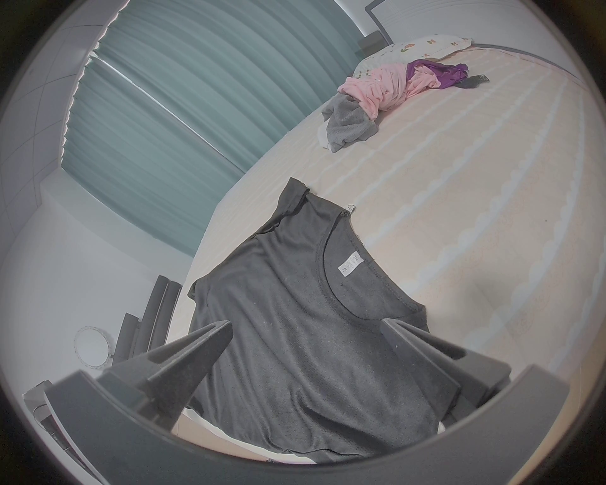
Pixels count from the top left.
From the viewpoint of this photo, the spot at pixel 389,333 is 3.2 inches away.
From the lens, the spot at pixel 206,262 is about 25.5 inches away.
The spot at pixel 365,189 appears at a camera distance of 9.7 inches.
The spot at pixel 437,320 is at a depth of 4.3 inches.
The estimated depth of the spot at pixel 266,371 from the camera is 7.1 inches.
